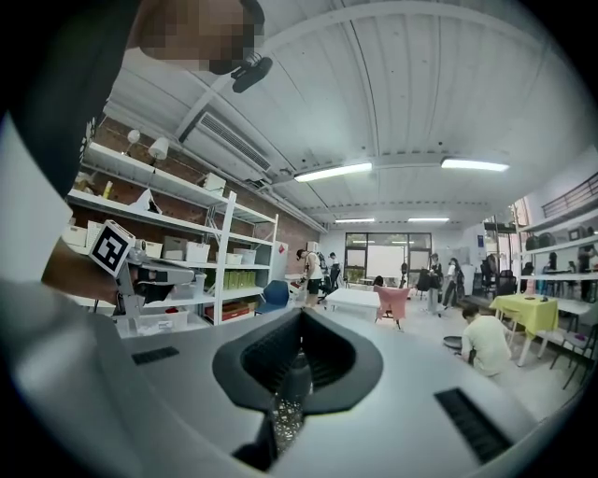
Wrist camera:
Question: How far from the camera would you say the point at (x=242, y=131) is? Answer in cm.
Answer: 161.5 centimetres

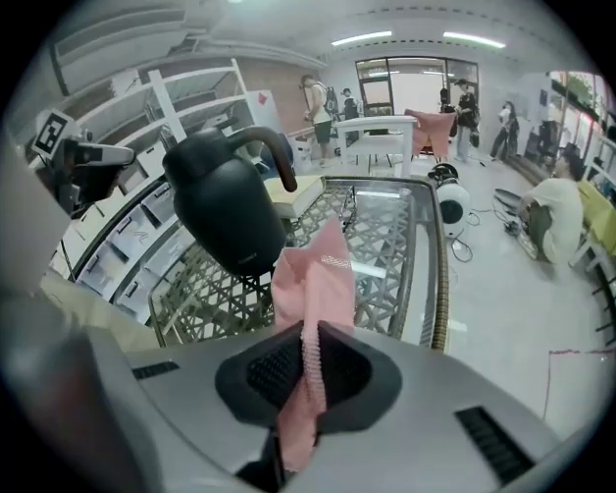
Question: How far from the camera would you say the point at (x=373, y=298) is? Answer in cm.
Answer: 18.0 centimetres

